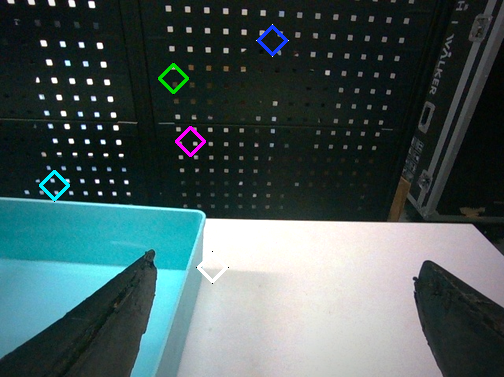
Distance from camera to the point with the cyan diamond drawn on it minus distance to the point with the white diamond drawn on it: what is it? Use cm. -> 36.2 cm.
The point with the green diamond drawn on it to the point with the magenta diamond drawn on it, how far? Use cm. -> 14.8 cm.
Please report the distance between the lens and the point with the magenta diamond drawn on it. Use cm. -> 75.8 cm.
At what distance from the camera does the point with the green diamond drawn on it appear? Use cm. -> 67.9 cm.
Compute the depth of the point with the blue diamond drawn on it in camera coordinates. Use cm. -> 64.7 cm.
